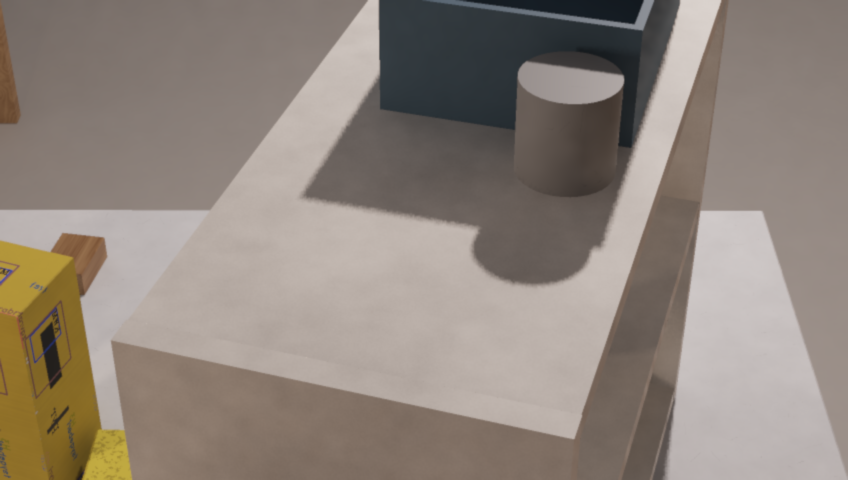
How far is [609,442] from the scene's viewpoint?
0.92 meters

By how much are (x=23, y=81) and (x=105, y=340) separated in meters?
2.02

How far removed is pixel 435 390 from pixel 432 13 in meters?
0.25

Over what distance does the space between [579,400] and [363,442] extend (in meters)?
0.10

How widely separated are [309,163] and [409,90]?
78mm

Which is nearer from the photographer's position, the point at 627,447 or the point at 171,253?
the point at 627,447

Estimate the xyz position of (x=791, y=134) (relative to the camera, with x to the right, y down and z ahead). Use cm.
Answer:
(74.1, -21.3, 304.2)

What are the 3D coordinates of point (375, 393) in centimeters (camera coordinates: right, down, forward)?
(-2.2, 6.9, 67.7)

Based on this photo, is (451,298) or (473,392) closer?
(473,392)

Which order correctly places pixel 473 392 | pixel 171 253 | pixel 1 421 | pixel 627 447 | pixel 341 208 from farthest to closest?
1. pixel 171 253
2. pixel 1 421
3. pixel 627 447
4. pixel 341 208
5. pixel 473 392

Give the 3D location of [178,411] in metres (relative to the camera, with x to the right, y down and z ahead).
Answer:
(-0.117, 0.082, 0.720)

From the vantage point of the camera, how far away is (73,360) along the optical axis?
1123 mm

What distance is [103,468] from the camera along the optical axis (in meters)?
1.13

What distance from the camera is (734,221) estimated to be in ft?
4.79

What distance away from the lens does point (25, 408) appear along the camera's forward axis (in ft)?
3.56

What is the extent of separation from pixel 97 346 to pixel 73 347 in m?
0.19

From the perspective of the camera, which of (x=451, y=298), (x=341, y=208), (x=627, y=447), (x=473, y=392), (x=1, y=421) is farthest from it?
(x=1, y=421)

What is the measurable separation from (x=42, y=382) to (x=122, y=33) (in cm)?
239.9

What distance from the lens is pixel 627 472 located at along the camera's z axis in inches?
45.65

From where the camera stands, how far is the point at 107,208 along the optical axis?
2.82 metres

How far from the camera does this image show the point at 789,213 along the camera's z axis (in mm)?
2815

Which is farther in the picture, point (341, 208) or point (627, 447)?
point (627, 447)

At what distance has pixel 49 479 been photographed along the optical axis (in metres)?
1.12
